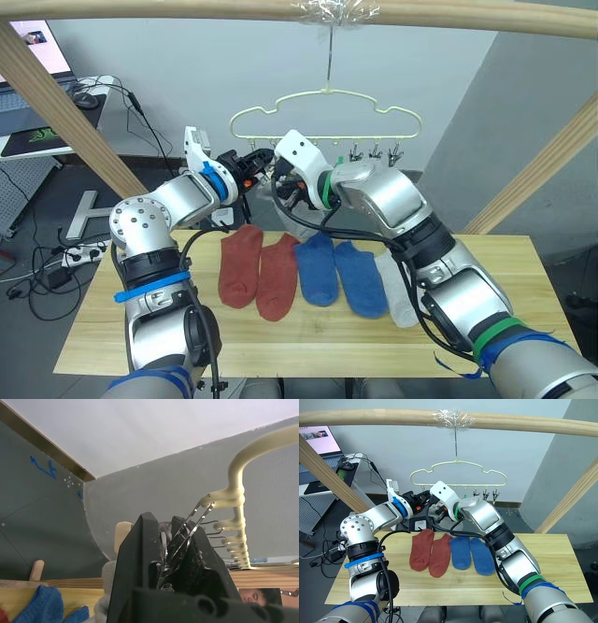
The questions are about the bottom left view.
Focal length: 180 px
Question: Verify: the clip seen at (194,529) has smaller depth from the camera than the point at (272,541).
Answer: yes

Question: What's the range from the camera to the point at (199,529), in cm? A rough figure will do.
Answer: 8 centimetres

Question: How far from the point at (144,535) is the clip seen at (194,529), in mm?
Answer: 21 millimetres

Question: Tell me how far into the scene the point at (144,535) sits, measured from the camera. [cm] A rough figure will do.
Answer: 7 centimetres

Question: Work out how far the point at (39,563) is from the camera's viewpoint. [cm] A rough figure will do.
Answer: 81 centimetres

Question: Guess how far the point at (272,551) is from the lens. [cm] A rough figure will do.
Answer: 68 centimetres

